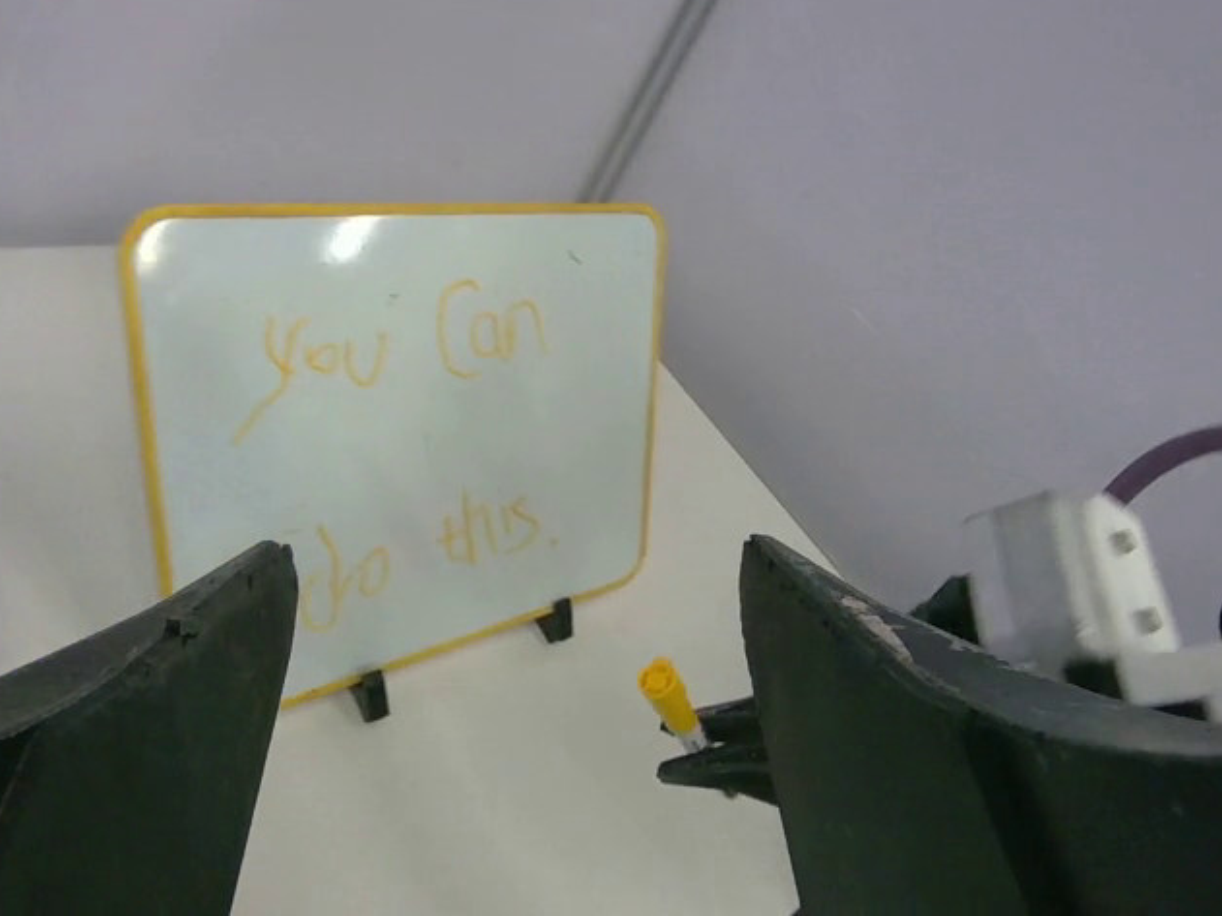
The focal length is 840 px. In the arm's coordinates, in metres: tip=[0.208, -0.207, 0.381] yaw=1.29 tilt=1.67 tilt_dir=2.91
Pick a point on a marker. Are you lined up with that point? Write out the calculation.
Marker: pixel (659, 678)
Where the gripper would land if it went straight down: below the picture
Gap right in the picture: about 0.085 m
Gap up in the picture: about 0.047 m
Picture right, in the arm's axes = (cos(yaw), sin(yaw)) = (cos(1.29), sin(1.29)) = (0.277, 0.961)
Picture up, in the arm's axes = (-sin(yaw), cos(yaw)) = (-0.961, 0.277)
Move = gap right * picture right + gap up * picture up = 0.085 * (0.277, 0.961) + 0.047 * (-0.961, 0.277) = (-0.022, 0.095) m
Goal = tip + move = (0.208, -0.207) + (-0.022, 0.095) = (0.186, -0.112) m
Length of the move = sqrt((-0.022)^2 + 0.095^2) = 0.098 m
Lined up (within 0.02 m)? 0.098 >= 0.02, so no
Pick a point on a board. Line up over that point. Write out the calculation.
Board: pixel (396, 353)
Where the gripper would land if it went straight down: below the picture
Gap right in the picture: about 0.000 m
Gap up in the picture: about 0.281 m
Picture right, in the arm's axes = (cos(yaw), sin(yaw)) = (cos(1.29), sin(1.29)) = (0.277, 0.961)
Picture up, in the arm's axes = (-sin(yaw), cos(yaw)) = (-0.961, 0.277)
Move = gap right * picture right + gap up * picture up = 0.000 * (0.277, 0.961) + 0.281 * (-0.961, 0.277) = (-0.270, 0.078) m
Goal = tip + move = (0.208, -0.207) + (-0.270, 0.078) = (-0.062, -0.129) m
Length of the move = sqrt((-0.270)^2 + 0.078^2) = 0.281 m
Lined up to begin with (within 0.02 m)? 0.281 >= 0.02, so no
